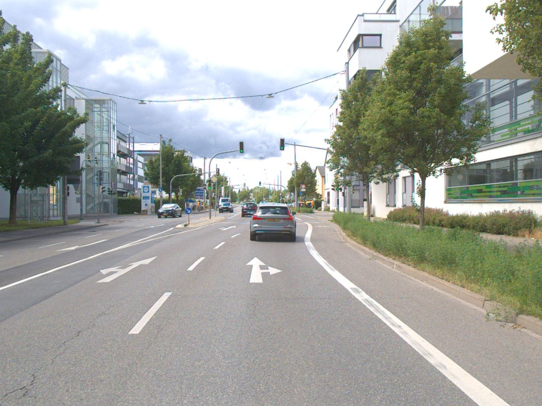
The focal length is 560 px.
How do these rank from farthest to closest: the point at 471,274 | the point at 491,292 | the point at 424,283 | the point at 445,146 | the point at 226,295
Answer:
the point at 445,146 > the point at 424,283 > the point at 471,274 > the point at 226,295 > the point at 491,292

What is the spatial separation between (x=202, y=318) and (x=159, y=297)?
165 centimetres

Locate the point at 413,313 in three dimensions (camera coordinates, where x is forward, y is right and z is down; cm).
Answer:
(796, 201, 149)

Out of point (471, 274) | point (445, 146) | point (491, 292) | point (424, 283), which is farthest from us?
point (445, 146)

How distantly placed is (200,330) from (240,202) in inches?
1945

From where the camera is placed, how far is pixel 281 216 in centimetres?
2152

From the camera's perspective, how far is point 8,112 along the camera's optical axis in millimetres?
31321

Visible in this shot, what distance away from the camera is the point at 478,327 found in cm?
712

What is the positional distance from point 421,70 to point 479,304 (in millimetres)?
11013

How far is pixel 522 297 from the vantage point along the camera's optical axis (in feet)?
26.0

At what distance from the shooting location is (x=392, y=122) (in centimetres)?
1702

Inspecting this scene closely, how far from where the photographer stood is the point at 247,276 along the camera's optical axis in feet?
38.3

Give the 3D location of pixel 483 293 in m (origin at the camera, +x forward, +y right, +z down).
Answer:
(8.94, 3.37, 1.37)

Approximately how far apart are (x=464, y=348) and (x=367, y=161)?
23.7m

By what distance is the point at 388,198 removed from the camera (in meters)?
51.4

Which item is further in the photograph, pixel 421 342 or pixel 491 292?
pixel 491 292

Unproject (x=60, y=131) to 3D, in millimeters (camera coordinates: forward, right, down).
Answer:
(34829, -12949, -4196)

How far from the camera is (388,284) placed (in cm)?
1081

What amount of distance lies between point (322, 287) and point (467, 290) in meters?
2.56

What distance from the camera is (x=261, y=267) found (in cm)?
1344

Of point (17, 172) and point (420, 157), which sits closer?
point (420, 157)

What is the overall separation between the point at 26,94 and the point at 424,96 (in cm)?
2258

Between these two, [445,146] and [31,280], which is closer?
[31,280]
